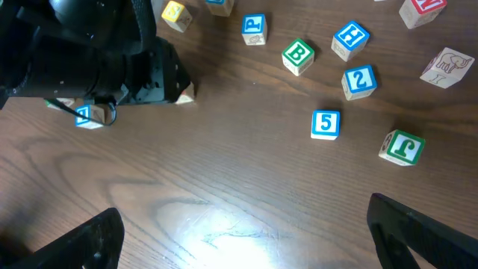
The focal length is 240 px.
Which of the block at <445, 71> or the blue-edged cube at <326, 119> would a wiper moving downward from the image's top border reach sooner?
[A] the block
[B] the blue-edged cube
[A]

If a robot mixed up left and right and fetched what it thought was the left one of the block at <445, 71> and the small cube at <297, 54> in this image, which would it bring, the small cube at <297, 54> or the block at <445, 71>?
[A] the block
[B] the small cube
[A]

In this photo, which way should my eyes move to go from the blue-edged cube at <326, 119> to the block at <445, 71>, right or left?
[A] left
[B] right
[B]

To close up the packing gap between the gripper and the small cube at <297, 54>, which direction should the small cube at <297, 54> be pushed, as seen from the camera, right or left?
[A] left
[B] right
[A]

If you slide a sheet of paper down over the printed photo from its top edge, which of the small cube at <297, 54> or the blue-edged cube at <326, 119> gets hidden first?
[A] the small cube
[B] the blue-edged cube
[A]

